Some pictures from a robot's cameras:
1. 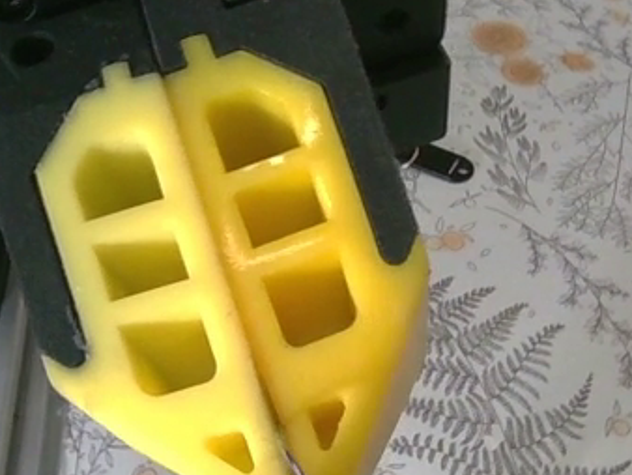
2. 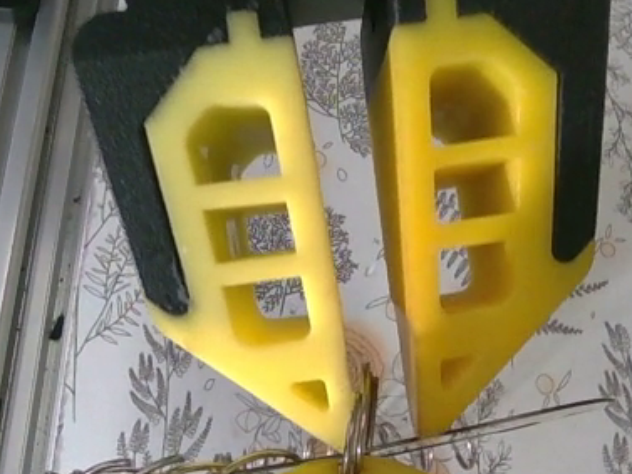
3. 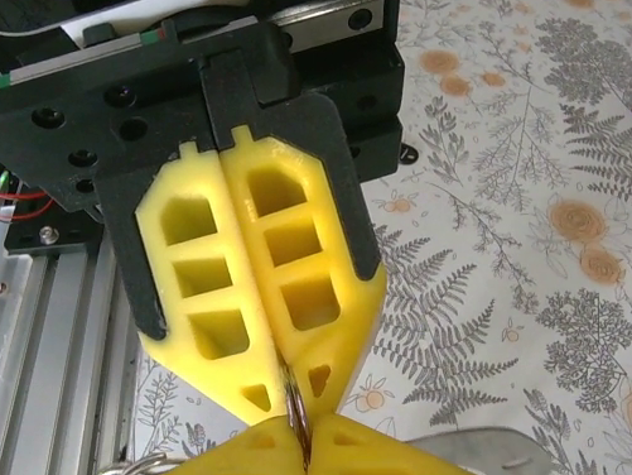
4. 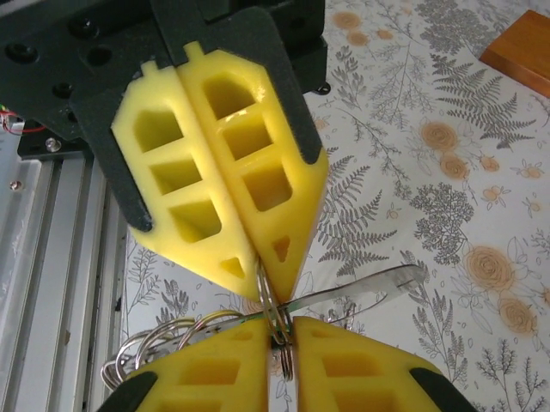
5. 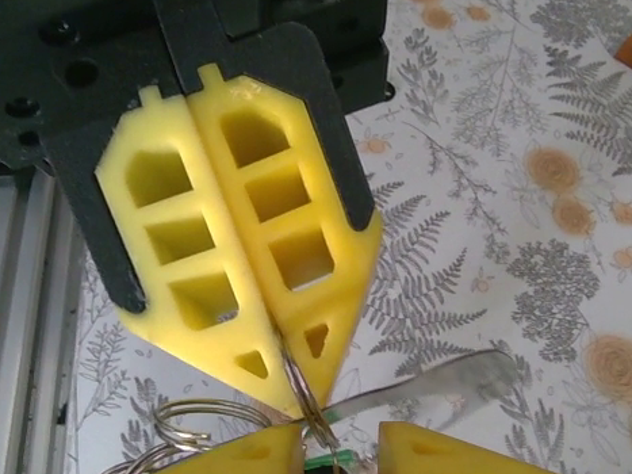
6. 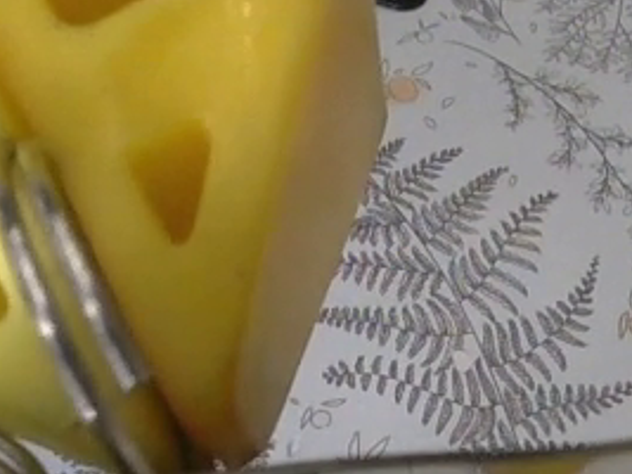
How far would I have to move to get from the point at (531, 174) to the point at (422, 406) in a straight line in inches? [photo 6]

3.9 in

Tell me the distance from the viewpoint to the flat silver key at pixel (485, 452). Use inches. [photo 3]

10.8 in

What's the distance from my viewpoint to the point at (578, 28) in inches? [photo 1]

20.3 in

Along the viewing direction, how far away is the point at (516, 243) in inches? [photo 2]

3.5 in

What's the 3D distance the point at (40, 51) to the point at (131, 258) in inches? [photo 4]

9.0 in

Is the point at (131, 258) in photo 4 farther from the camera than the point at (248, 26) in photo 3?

yes

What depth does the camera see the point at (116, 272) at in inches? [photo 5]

3.8 in

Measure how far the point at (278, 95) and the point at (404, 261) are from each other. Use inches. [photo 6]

10.1 in

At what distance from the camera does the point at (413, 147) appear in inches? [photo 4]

13.8 in

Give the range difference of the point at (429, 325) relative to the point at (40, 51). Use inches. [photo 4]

7.2 in

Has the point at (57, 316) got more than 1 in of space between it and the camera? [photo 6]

yes

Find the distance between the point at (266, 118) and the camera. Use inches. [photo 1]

3.9 in

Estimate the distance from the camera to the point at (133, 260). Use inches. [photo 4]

11.1 in

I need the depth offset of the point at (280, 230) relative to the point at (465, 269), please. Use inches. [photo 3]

-9.8 in

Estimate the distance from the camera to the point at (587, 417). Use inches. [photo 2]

10.9 in

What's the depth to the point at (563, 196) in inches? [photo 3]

15.3 in

